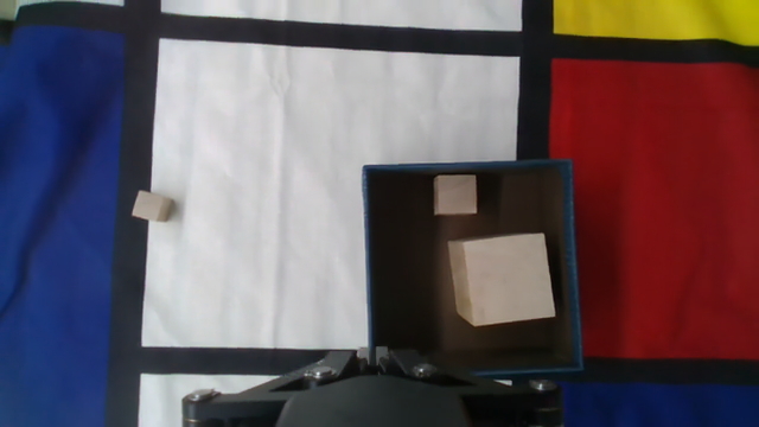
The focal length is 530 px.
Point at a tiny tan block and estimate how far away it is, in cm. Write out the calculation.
Location: (454, 185)
Endpoints: (434, 194), (476, 194)
Size in pixels = 476 - 434 = 42 px
Actual size ≈ 3.2 cm
Distance from the camera = focal length × actual size / size in pixels = 530 × 3.2 / 42 = 40.4 cm
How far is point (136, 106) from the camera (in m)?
0.430
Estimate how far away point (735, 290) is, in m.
0.447
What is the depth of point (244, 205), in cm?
43.0
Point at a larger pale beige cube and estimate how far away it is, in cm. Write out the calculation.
Location: (499, 265)
Endpoints: (454, 284), (549, 273)
Size in pixels = √((549 - 454)² + (284 - 273)²) = 96 px
Actual size ≈ 7.0 cm
Distance from the camera = focal length × actual size / size in pixels = 530 × 7.0 / 96 = 38.6 cm
